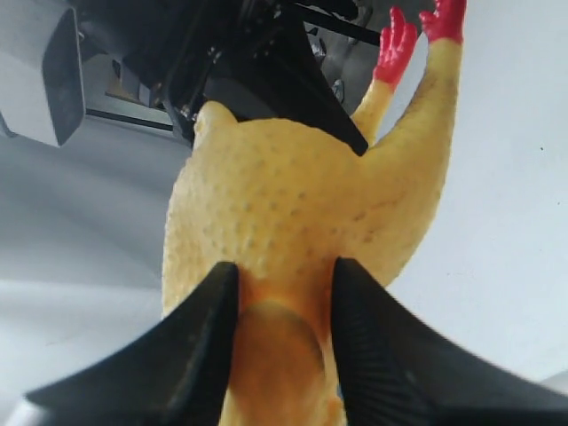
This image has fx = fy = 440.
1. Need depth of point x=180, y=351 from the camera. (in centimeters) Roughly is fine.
About 7 cm.
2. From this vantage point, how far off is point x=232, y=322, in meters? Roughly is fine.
0.10 m from the camera.
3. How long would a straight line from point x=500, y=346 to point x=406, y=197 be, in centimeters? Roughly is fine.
Looks like 35 cm.
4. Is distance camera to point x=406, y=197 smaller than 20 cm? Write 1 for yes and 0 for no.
1
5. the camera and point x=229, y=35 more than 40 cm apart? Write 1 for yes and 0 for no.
0
